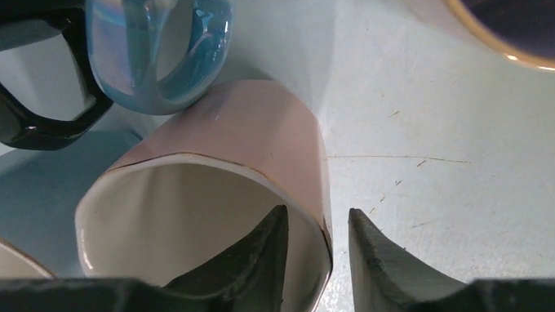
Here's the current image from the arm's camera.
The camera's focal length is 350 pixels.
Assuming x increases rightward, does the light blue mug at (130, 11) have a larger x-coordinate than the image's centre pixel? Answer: No.
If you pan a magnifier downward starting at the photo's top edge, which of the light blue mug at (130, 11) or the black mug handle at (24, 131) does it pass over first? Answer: The light blue mug.
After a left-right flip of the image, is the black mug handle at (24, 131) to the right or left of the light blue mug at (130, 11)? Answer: Right.
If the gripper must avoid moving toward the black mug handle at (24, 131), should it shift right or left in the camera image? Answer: Right.
